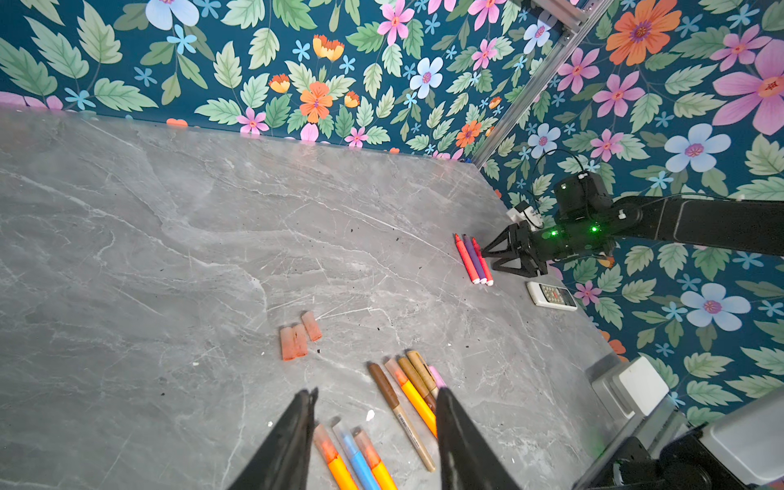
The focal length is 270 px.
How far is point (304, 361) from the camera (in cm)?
35.2
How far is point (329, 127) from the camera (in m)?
0.63
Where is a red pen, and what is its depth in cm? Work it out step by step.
Position in the image: (477, 249)
Edge pixels: (474, 237), (491, 285)
Span in pixels = sqrt((491 - 474)^2 + (285 - 237)^2) = 51 px
Real span: about 12.1 cm
Depth = focal length * real span / span in pixels = 270 * 12.1 / 51 = 64.1 cm
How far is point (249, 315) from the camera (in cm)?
35.6
